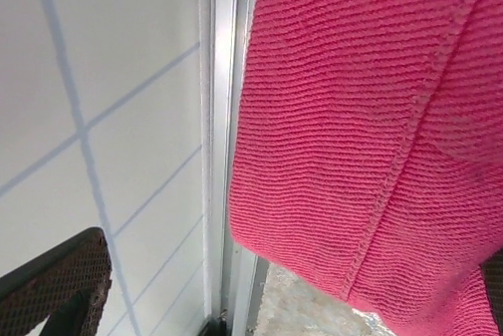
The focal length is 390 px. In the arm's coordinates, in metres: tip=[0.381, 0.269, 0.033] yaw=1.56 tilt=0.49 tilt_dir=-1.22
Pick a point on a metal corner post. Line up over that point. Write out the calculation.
Metal corner post: at (225, 70)
Where the gripper would land: (296, 245)
Offset right in the image ≈ -0.070 m
Offset up in the image ≈ -0.005 m (as if seen from straight overhead; perspective puts the point's pixel above the landing spot)
Image right, in the arm's axes = (cos(yaw), sin(yaw)) = (cos(1.56), sin(1.56)) = (0.011, 1.000)
Image up, in the arm's axes = (-sin(yaw), cos(yaw)) = (-1.000, 0.011)
Move = offset right * image right + offset up * image up = -0.070 * (0.011, 1.000) + (-0.005) * (-1.000, 0.011) = (0.004, -0.070) m
Goal = tip + move = (0.381, 0.269) + (0.004, -0.070) = (0.385, 0.199) m
Distance to move = sqrt(0.004^2 + (-0.070)^2) = 0.070 m
Lined up already (within 0.02 m)? 0.070 >= 0.02, so no
